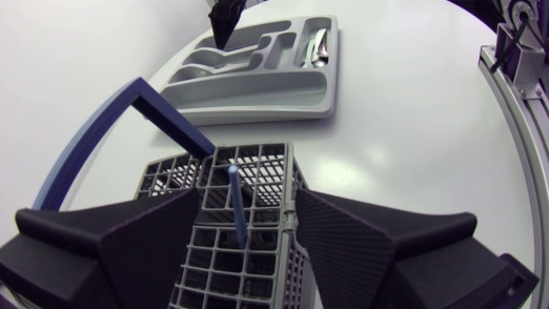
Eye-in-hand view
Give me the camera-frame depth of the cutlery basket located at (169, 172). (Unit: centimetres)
about 19.5 centimetres
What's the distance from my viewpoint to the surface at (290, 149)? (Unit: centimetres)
about 16.6 centimetres
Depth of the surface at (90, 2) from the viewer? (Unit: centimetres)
about 46.3 centimetres
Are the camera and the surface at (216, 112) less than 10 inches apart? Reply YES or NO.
NO
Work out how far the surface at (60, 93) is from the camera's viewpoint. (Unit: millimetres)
about 431 millimetres
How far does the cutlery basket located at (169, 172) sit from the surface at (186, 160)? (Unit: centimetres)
about 2.1 centimetres
